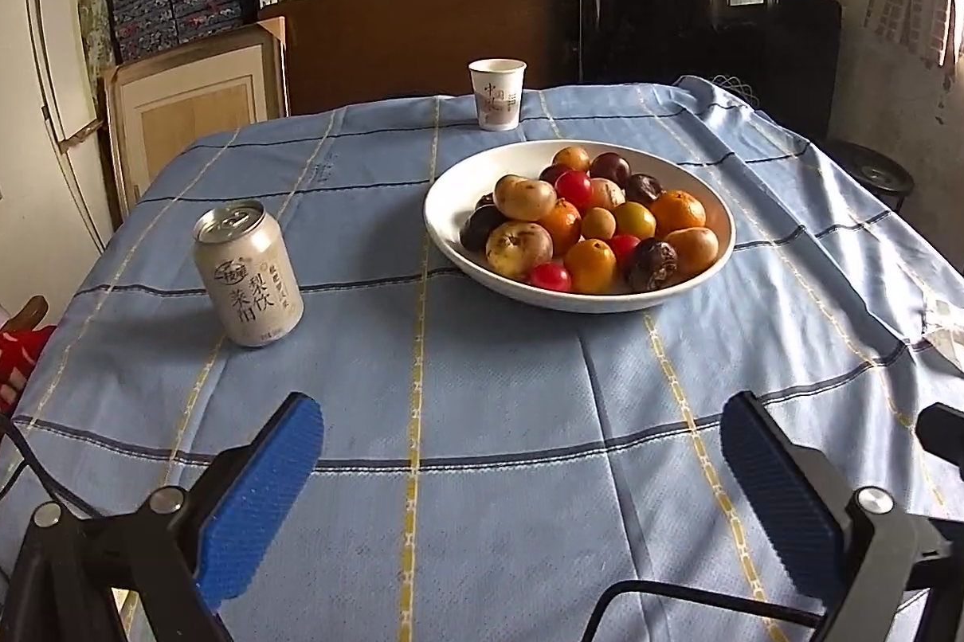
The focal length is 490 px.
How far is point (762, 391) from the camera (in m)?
0.29
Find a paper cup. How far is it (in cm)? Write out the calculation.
Location: (497, 103)
Edges: (473, 94), (522, 94)
Apparent span = 522 - 473 = 49 px
Real span ≈ 6.3 cm
Depth = focal length * real span / apparent span = 490 * 6.3 / 49 = 63.0 cm
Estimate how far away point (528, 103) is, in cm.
71.3
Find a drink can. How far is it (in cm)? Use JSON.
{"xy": [248, 273], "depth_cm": 28.5}
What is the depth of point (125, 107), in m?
1.12
